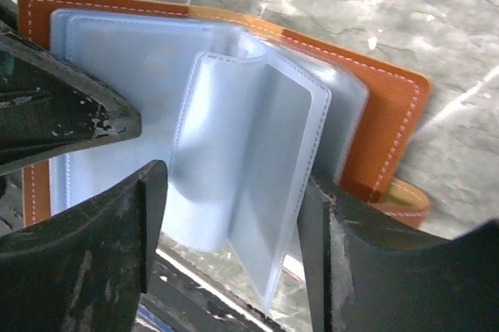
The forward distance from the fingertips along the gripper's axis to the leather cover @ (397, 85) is 1.9 centimeters.
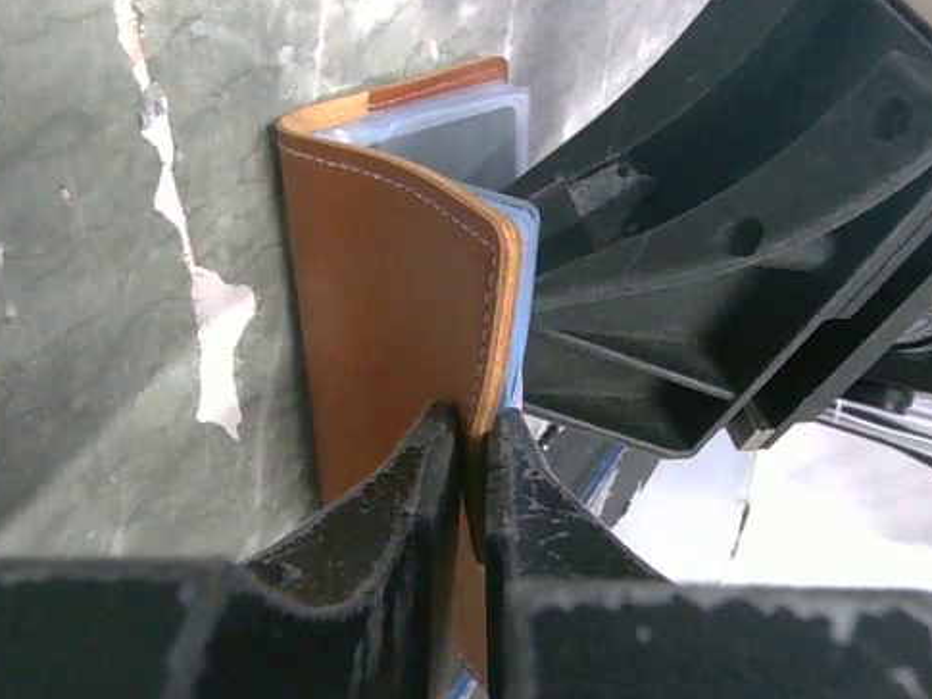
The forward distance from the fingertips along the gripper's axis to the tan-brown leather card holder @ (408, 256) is 1.8 centimeters.
